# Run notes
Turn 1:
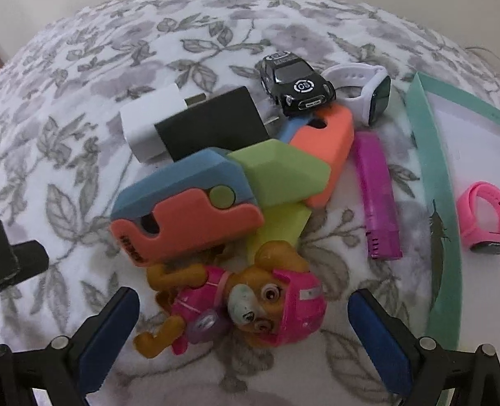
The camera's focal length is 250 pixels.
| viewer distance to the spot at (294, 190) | 4in |
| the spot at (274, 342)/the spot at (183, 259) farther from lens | The spot at (183, 259) |
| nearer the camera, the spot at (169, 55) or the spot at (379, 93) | The spot at (379, 93) |
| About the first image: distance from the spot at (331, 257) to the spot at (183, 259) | 3in |
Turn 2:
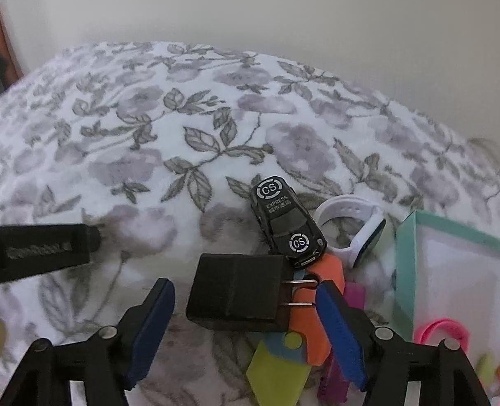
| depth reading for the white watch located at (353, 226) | 7in |
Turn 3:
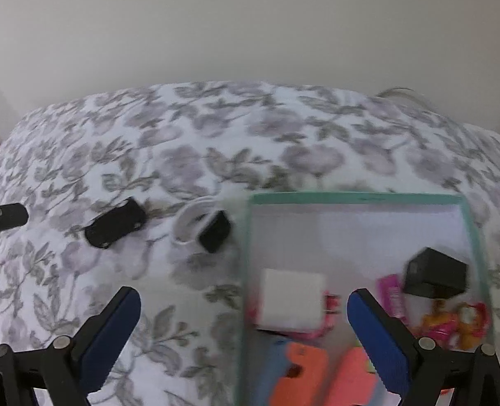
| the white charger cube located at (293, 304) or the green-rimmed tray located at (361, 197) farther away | The green-rimmed tray |
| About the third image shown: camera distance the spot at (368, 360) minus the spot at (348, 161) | -5in |
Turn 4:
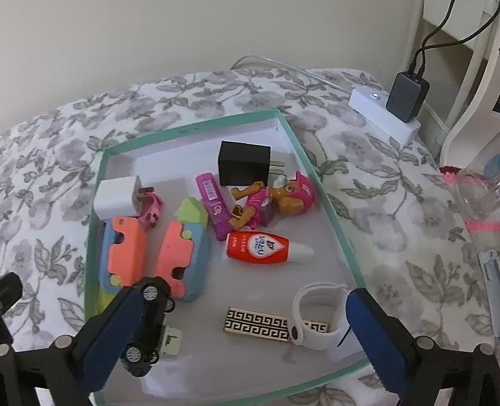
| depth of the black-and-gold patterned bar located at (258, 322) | 7in |
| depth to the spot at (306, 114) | 14in |
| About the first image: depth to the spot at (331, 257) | 5in |
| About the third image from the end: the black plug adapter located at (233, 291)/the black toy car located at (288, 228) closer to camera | The black plug adapter |
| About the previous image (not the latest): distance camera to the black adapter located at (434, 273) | 6in |
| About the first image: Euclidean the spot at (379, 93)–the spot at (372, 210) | 3in |
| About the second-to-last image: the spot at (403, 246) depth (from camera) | 8in |
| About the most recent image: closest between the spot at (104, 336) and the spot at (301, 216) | The spot at (104, 336) |
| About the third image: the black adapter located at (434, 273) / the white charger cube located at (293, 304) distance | 5in |
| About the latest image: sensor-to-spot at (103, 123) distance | 15in |
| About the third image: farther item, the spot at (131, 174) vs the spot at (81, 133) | The spot at (81, 133) |
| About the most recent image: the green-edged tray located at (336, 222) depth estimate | 8in |
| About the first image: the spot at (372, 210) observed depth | 5in |
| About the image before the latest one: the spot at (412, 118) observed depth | 12in |
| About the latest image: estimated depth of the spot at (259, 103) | 14in |
